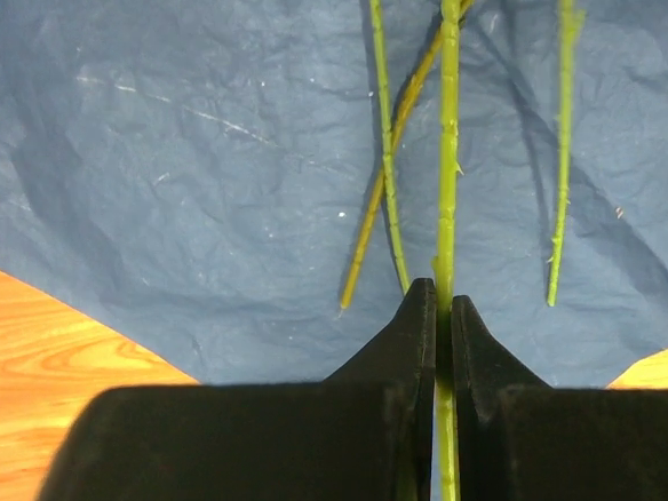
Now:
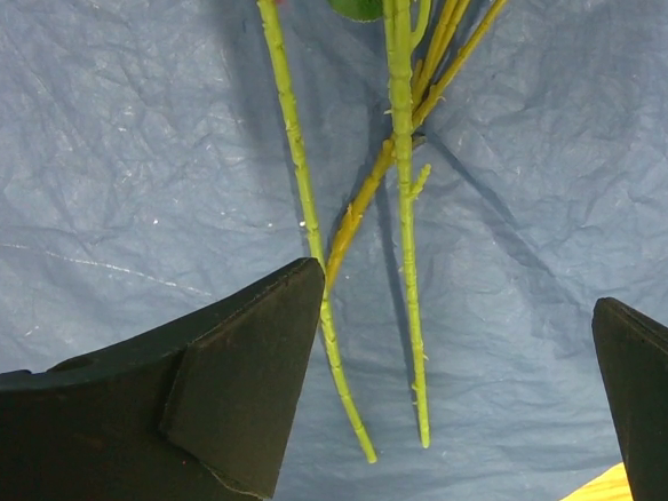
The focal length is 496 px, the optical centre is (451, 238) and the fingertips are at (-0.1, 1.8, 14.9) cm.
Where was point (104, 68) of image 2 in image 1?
out of view
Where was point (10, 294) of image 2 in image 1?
[151, 143]
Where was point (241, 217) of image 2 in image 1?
[325, 85]
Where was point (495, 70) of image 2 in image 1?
out of view
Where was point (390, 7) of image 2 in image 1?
out of view
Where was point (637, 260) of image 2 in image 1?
[641, 140]
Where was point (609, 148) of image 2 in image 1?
[609, 31]
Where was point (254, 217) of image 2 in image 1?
[334, 86]
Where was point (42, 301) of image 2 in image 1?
[173, 152]
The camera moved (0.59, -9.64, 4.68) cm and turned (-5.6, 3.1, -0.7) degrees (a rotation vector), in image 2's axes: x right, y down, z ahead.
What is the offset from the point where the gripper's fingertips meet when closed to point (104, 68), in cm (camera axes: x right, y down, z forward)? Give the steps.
In image 1: out of view, so can't triangulate
Depth by eye ≈ 15.7 cm
Right of the camera ≈ -11.2 cm
Down from the camera ≈ -5.5 cm
From the fingertips = (right, down, depth) − fingertips = (-11.2, -5.5, 15.7) − (-0.1, 1.8, 14.9) = (-11.1, -7.3, 0.8) cm
Between the fingers? no
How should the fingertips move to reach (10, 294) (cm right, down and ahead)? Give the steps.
In image 1: (151, 143)
Lens distortion: small
With the camera's turn undone = (151, 143) rotated by (5.6, -3.1, 0.7) degrees = (106, 83)
Parallax in y = 83 − 294 = -211 px
Pixels from centre = 83 − 238 = -155 px
Depth = (focal length × move down − pixels from centre × move ahead) / parallax = (496 × (-9.64) − (-155) × 4.68) / (-211) = (-4781.44 − (-725.4)) / (-211) = -4056.04 / (-211) = 19.2 cm
Right of the camera ≈ -17.4 cm
Down from the camera ≈ 2.2 cm
From the fingertips = (right, down, depth) − fingertips = (-17.4, 2.2, 19.2) − (-0.1, 1.8, 14.9) = (-17.3, 0.4, 4.3) cm
Between the fingers? no
